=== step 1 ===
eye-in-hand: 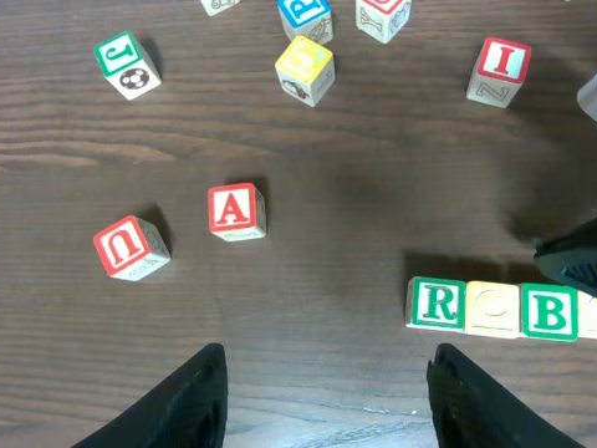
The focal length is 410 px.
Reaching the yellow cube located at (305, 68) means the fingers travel 1 inch to the left, 2 inches up and 9 inches forward.
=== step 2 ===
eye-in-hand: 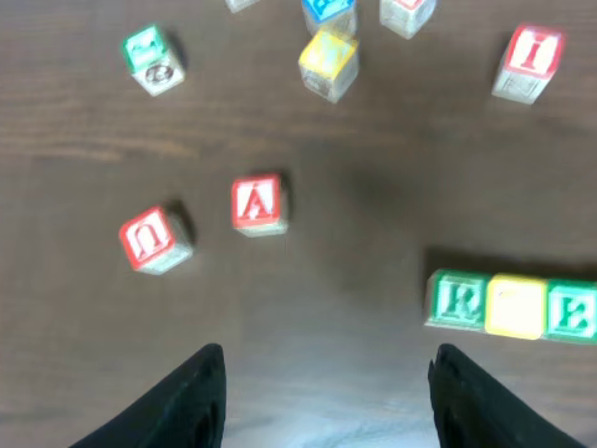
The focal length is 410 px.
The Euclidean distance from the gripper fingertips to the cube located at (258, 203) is 7 inches.
